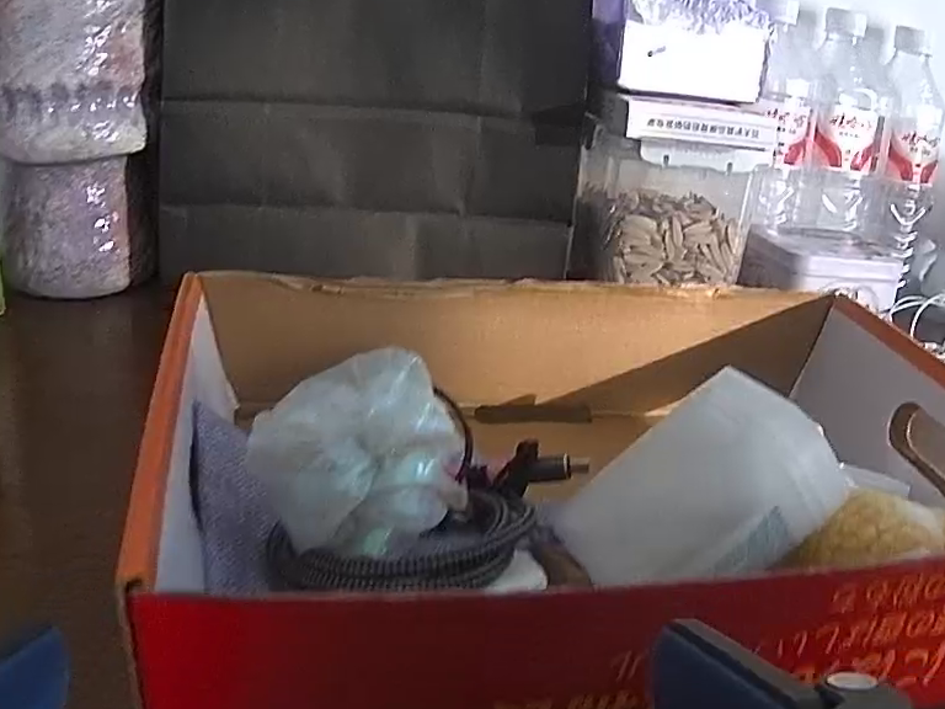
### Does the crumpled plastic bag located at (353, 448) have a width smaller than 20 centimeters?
Yes

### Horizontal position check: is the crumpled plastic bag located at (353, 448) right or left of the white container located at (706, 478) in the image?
left

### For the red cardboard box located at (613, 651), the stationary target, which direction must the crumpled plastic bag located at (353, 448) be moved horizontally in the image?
right

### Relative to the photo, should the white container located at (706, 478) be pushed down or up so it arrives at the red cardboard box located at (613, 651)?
down

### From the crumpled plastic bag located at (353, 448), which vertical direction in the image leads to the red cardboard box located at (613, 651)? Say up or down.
down

